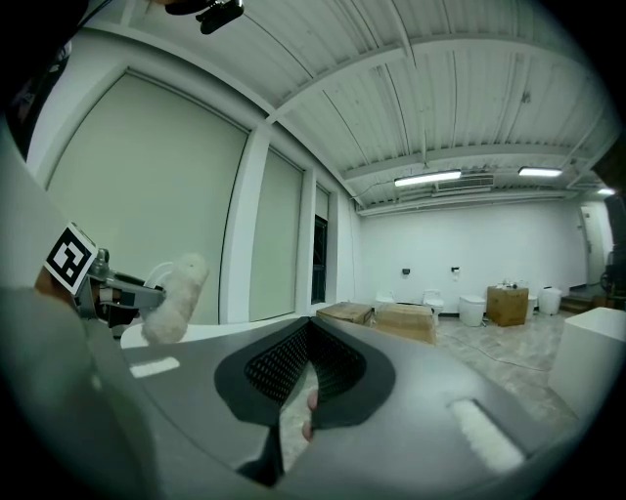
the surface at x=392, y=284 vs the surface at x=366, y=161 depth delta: 0.81 meters.
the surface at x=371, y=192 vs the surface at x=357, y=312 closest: The surface at x=357, y=312.
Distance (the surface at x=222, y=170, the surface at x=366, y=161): 2.11 meters.
